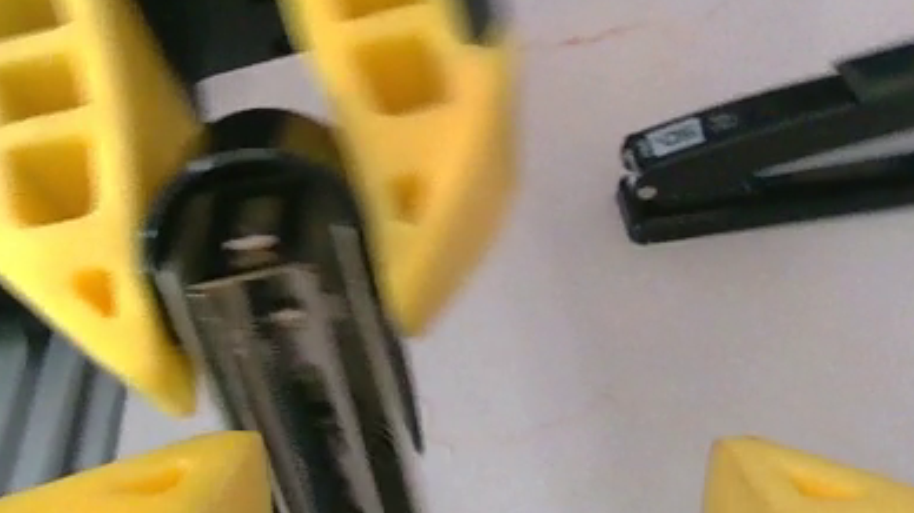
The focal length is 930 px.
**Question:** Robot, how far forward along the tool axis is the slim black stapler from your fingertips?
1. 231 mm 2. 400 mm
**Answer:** 1. 231 mm

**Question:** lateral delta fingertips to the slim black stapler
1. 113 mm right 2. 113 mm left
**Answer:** 1. 113 mm right

